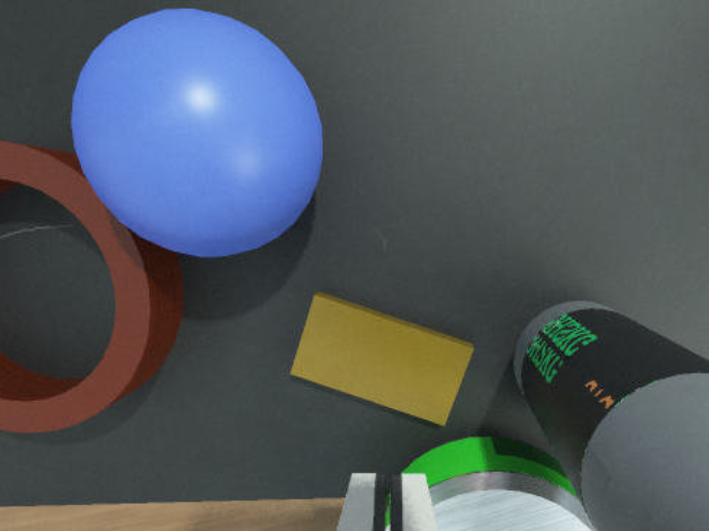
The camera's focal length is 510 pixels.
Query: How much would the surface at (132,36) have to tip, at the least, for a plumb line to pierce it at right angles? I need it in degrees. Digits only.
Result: 40
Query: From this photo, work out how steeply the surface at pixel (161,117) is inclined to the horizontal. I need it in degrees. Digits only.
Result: 9
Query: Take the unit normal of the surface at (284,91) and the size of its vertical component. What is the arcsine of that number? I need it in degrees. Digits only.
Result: 27
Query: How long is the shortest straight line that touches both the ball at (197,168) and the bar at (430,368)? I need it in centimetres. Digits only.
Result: 2.8
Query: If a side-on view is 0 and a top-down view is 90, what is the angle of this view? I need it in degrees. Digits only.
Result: 80
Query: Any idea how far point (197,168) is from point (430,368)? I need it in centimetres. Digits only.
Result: 10.4
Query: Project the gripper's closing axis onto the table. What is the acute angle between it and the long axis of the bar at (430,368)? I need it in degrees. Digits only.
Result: 17
